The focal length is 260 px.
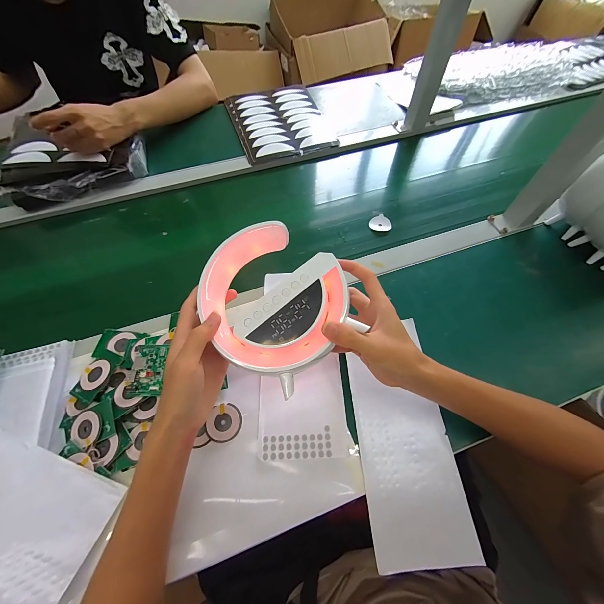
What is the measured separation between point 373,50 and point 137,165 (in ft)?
4.253

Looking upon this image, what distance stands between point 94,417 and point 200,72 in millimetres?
770

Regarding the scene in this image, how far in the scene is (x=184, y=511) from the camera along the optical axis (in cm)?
27.0

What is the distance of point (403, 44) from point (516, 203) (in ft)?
5.056

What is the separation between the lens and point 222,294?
0.946ft

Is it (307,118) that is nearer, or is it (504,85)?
(307,118)

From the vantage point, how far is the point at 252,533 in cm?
25.7

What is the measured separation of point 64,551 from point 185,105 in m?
0.775

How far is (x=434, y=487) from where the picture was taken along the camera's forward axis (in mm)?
278

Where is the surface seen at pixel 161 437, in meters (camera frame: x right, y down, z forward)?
(-0.117, 0.114, 0.221)

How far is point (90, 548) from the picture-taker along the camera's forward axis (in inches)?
9.72

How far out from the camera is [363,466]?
287 millimetres

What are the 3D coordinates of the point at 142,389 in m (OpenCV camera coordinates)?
(-0.190, 0.104, 0.315)

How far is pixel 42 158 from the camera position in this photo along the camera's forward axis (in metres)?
0.497

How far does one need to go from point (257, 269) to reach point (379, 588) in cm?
47.6

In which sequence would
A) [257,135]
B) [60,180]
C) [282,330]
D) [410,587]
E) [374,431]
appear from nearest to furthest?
[282,330]
[374,431]
[410,587]
[60,180]
[257,135]

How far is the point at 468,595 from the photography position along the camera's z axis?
347 mm

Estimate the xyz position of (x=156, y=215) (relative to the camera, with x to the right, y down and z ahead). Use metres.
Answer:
(-0.353, -0.208, 0.639)

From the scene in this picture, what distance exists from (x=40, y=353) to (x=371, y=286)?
16.28 inches

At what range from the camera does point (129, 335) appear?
36.1 cm

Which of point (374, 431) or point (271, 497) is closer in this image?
point (271, 497)

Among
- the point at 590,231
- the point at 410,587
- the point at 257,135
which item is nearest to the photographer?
the point at 410,587
